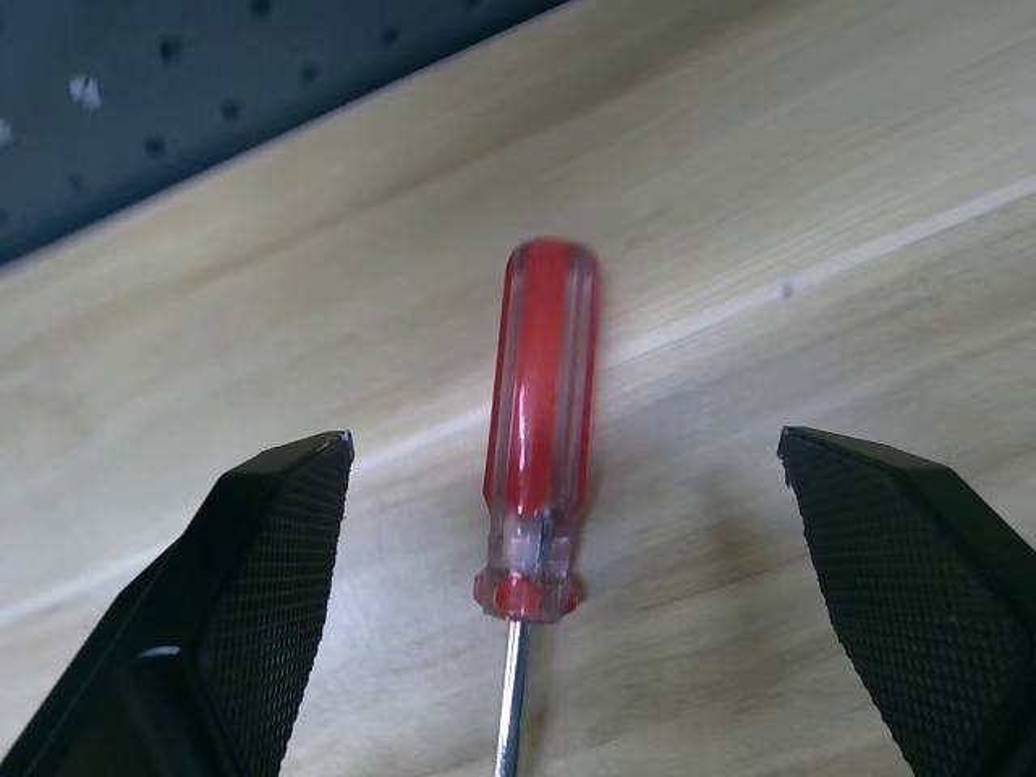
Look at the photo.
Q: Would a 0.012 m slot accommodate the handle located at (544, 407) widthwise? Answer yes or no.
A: No.
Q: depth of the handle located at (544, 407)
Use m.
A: Somewhere near 0.145 m.
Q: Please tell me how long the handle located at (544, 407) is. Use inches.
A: Around 3.5 in, longest side.
